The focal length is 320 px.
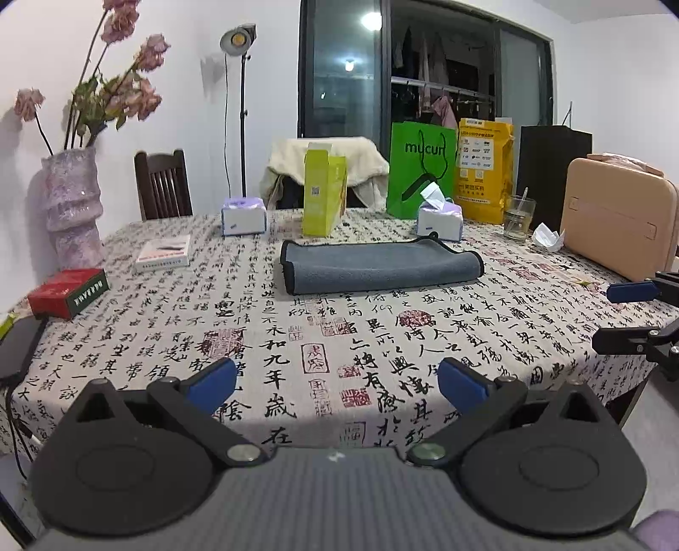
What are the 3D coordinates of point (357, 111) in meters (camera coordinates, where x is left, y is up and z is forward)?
(-0.147, 1.298, 2.143)

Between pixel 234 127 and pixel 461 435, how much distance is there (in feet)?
6.829

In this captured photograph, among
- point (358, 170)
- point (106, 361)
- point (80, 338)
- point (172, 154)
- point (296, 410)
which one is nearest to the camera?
point (296, 410)

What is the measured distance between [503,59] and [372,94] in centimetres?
133.5

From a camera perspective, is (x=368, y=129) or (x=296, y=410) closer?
(x=296, y=410)

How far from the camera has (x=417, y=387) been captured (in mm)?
252

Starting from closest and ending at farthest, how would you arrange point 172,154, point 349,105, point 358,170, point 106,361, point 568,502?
point 568,502 < point 106,361 < point 172,154 < point 358,170 < point 349,105

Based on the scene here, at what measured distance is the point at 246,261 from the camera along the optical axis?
52.5 centimetres

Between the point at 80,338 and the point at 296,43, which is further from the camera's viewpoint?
the point at 296,43

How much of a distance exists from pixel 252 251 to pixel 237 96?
1.624 m

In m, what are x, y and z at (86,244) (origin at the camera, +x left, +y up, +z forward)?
(0.493, 0.075, 0.475)

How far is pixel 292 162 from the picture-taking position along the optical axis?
151.9cm

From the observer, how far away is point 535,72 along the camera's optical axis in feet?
6.757

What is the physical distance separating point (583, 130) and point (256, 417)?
3.616 meters

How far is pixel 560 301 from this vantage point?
39.0 centimetres

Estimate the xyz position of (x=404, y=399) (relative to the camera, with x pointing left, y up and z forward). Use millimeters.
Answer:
(-54, -93, 240)

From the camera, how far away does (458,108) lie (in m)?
2.900

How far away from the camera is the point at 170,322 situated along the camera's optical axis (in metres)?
0.336

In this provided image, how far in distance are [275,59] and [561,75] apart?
2.650m

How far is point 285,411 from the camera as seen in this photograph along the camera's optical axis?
0.742 feet

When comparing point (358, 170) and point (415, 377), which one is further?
point (358, 170)

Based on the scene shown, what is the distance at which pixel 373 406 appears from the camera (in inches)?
9.21

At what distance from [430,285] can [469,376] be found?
0.343 meters
